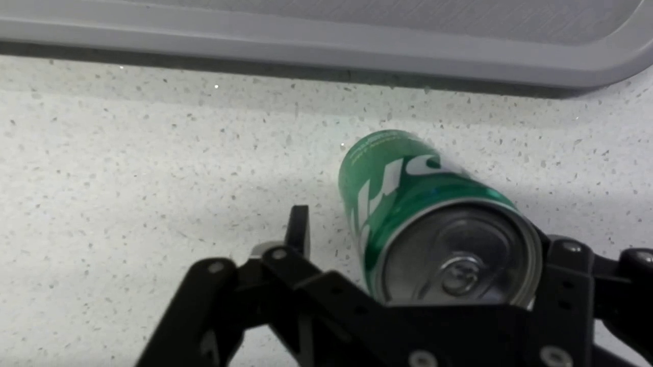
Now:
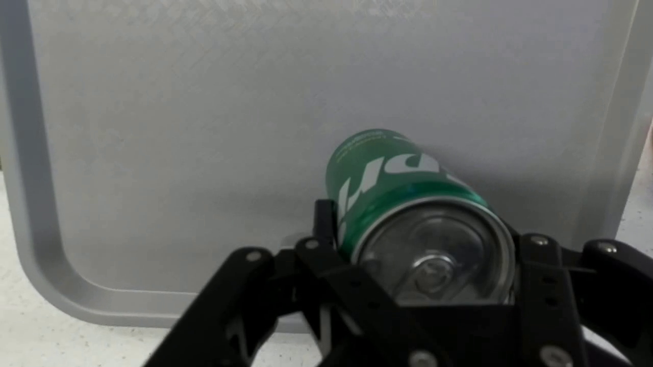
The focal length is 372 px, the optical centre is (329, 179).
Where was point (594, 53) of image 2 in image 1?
out of view
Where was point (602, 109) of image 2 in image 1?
out of view
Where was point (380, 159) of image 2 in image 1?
moved
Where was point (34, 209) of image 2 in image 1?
out of view
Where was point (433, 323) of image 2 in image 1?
on the gripper
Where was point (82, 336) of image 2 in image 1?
out of view
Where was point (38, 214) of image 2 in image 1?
out of view
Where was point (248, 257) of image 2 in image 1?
on the gripper
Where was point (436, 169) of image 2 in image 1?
moved
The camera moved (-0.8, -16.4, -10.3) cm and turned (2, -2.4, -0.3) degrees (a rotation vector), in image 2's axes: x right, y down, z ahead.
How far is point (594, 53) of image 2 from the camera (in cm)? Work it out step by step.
Match in image 1: out of view, so can't triangulate
Estimated depth ≈ 24.3 cm
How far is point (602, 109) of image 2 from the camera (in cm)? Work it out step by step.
Match in image 1: out of view, so can't triangulate
Estimated depth ≈ 25.4 cm
